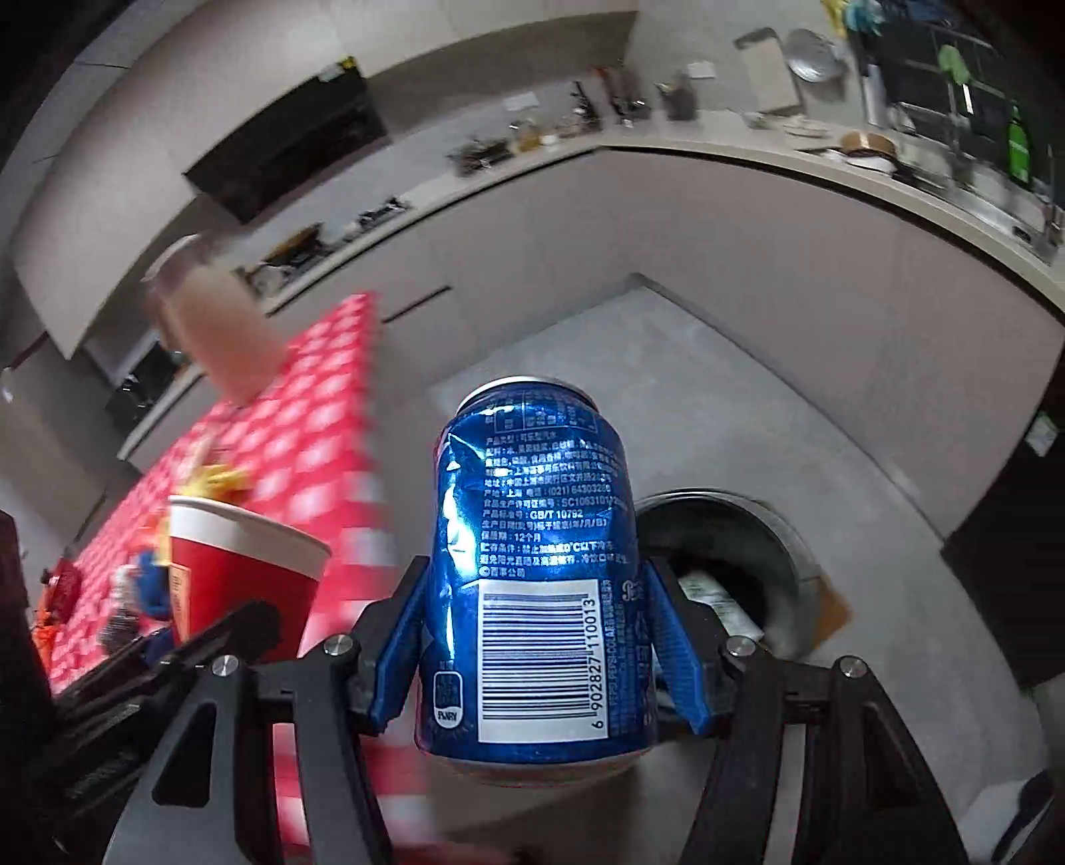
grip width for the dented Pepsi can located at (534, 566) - 2.2 inches
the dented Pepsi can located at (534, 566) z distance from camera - 3.6 inches
